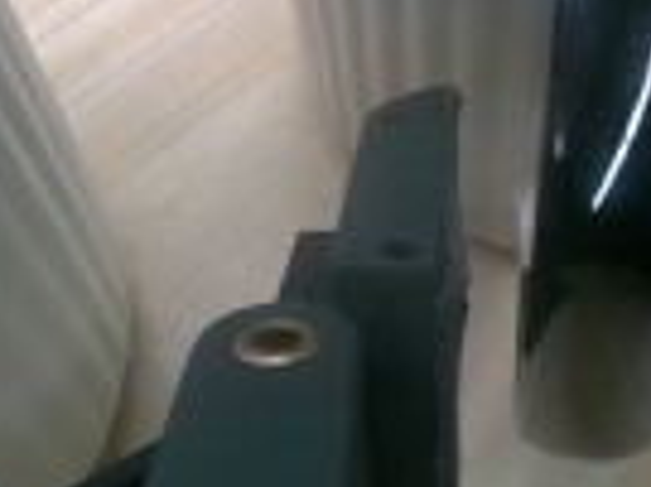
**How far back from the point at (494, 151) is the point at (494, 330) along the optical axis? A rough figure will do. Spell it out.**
three centimetres

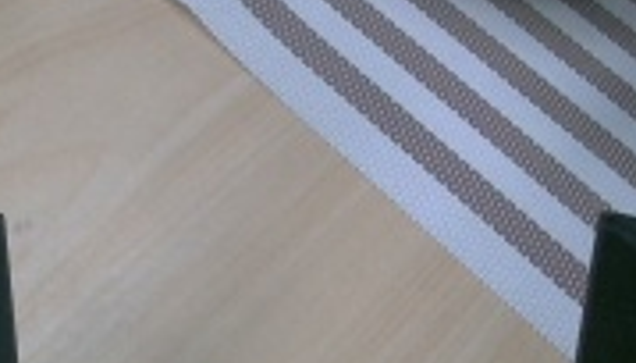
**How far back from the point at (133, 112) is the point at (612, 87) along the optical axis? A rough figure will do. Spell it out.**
six centimetres

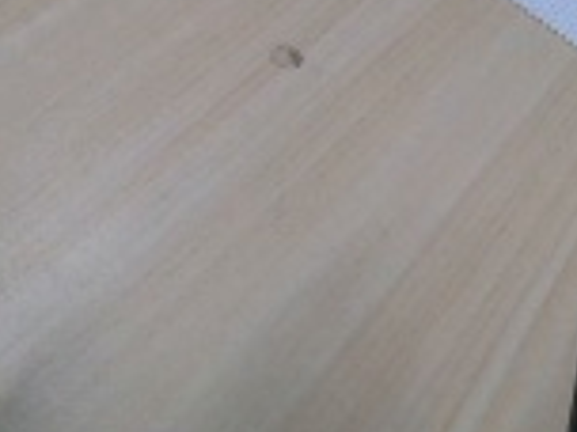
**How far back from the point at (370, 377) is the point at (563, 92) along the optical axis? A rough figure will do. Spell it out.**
four centimetres

